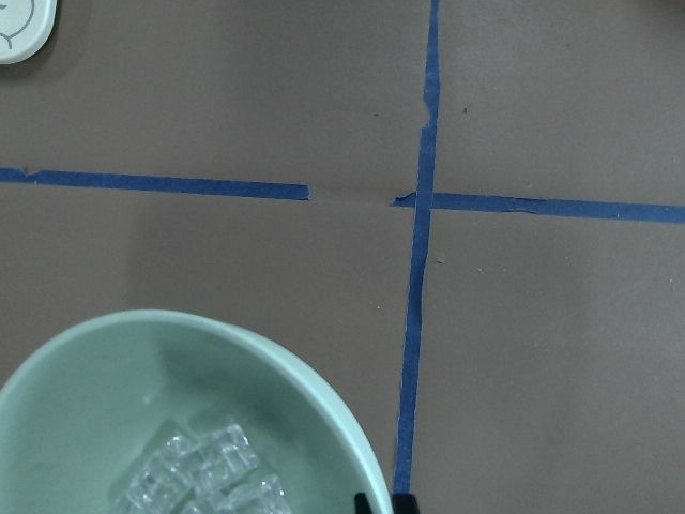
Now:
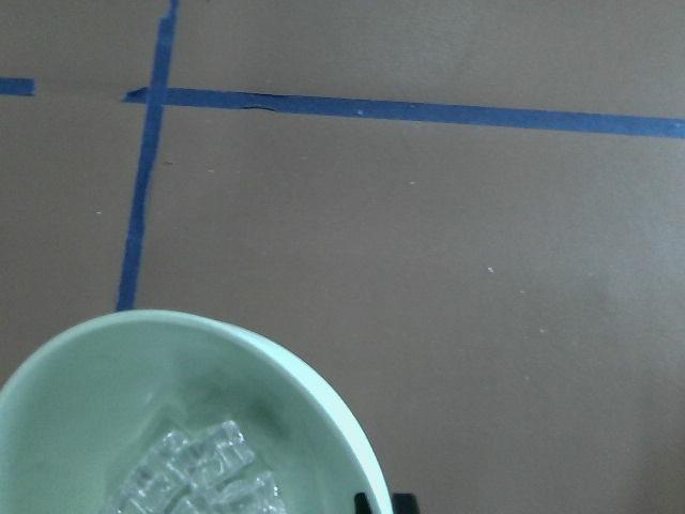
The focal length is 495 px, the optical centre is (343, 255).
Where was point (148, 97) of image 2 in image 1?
[416, 202]
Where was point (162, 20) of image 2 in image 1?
[423, 131]
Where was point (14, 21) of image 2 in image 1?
[286, 133]
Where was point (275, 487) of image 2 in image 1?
out of view
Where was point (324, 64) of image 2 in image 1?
[581, 170]
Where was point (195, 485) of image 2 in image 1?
moved
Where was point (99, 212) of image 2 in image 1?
[377, 307]
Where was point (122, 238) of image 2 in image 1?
[401, 330]
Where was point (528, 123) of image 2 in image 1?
out of view
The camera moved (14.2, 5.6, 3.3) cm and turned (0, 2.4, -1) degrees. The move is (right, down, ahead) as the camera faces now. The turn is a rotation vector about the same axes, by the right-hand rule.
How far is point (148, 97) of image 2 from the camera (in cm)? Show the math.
Same point in image 1: (416, 202)
Lens distortion: small
With the camera's turn undone = (416, 202) rotated by (0, -2.4, 1) degrees = (396, 203)
Parallax in x = 396 - 148 = 248 px
Pixels from centre = 396 - 343 = 53 px
Depth = (focal length * move right - pixels from centre * move ahead) / parallax = (495 * 14.2 - 53 * 3.3) / 248 = (7029 - 174.9) / 248 = 6854.1 / 248 = 27.6 cm
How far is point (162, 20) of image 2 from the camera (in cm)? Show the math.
Same point in image 1: (423, 131)
Lens distortion: small
With the camera's turn undone = (423, 131) rotated by (0, -2.4, 1) degrees = (404, 133)
Parallax in x = 404 - 162 = 242 px
Pixels from centre = 404 - 343 = 61 px
Depth = (focal length * move right - pixels from centre * move ahead) / parallax = (495 * 14.2 - 61 * 3.3) / 242 = (7029 - 201.3) / 242 = 6827.7 / 242 = 28.2 cm
